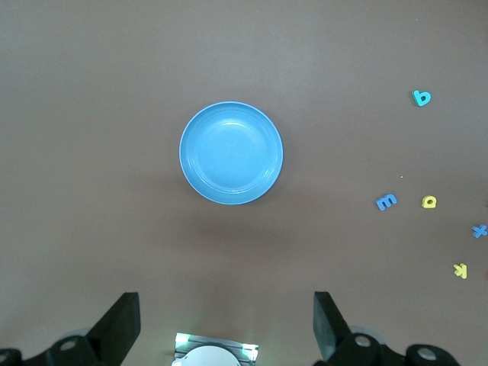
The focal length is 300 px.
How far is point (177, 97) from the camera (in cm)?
56.3
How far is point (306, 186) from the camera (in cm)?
59.9
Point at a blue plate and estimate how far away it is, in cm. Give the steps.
Position in the image: (231, 152)
Edges: (179, 153), (283, 153)
Apparent span = 283 − 179 = 104 px
Real span ≈ 19.7 cm
Distance from the camera = focal length × real span ÷ apparent span = 300 × 19.7 ÷ 104 = 56.8 cm
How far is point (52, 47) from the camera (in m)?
0.546
